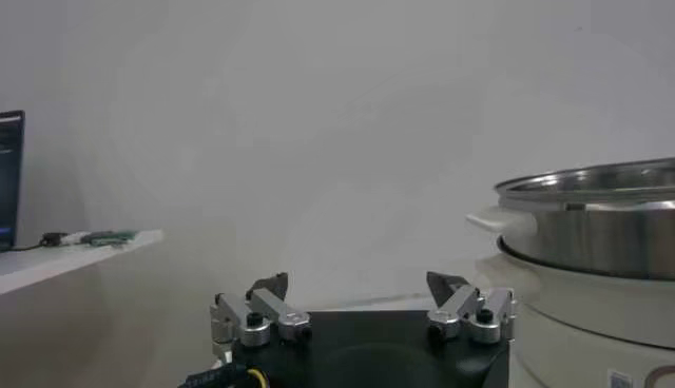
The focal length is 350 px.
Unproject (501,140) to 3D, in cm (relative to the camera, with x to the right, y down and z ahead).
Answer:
(30.5, -10.7, 65.5)

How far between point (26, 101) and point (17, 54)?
9.6 centimetres

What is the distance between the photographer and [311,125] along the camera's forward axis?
67.6cm

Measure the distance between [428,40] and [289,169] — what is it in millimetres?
360

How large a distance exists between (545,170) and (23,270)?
78.6cm

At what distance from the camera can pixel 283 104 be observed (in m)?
0.68

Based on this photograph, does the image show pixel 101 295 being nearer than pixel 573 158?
No

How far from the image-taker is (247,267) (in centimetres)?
70.6

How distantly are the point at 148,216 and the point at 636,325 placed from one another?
773 millimetres

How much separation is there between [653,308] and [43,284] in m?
1.00

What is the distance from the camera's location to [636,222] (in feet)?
0.87

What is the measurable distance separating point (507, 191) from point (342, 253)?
38.5 cm

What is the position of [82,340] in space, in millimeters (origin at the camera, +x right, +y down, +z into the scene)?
(-554, 306, 735)

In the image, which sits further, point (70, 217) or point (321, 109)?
point (70, 217)

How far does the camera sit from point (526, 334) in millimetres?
387

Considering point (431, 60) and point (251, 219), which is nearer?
point (431, 60)

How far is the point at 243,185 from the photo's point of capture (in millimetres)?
694

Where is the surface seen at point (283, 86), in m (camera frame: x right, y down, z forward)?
(-0.112, -0.215, 0.674)

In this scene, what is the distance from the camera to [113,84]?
696 millimetres

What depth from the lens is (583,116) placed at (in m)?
0.64

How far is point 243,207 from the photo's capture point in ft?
2.29
